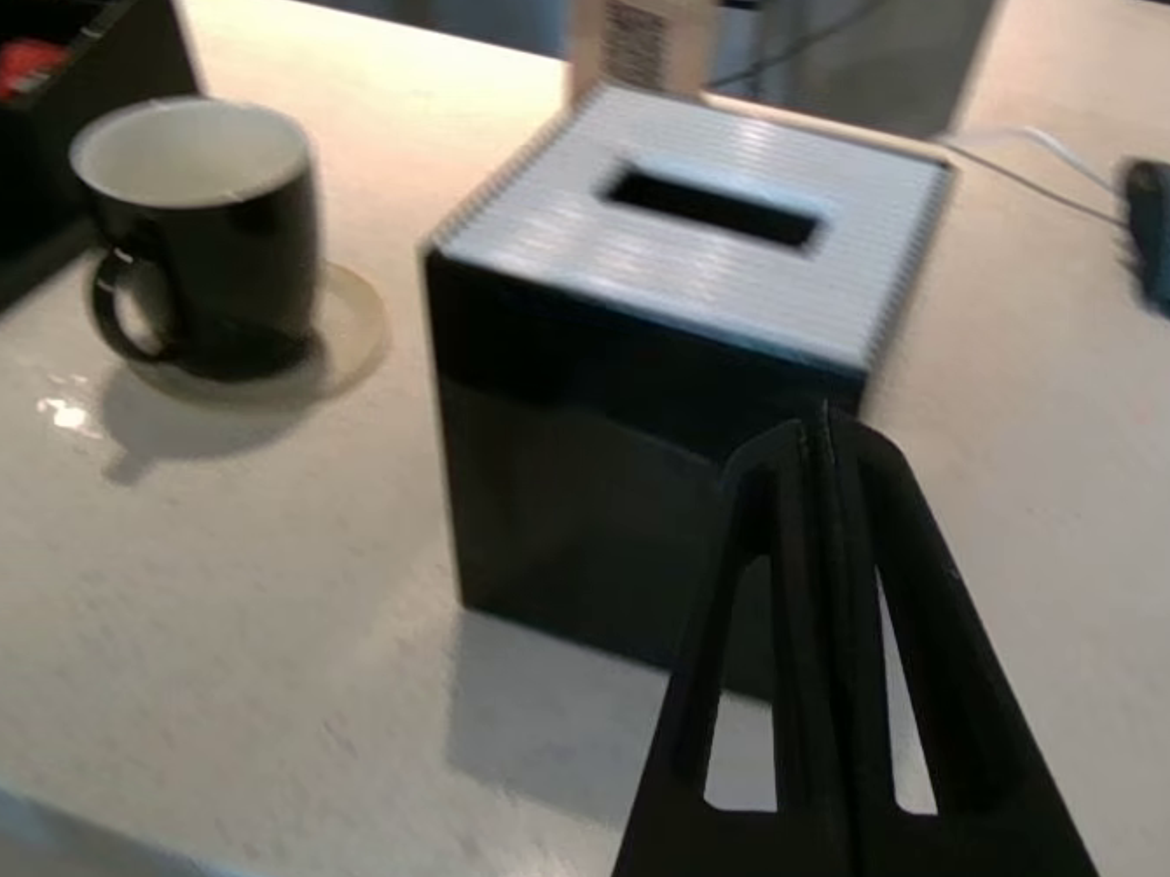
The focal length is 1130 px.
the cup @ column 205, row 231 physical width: 0.081 m.
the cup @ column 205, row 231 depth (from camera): 0.433 m.
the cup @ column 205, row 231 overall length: 0.117 m.
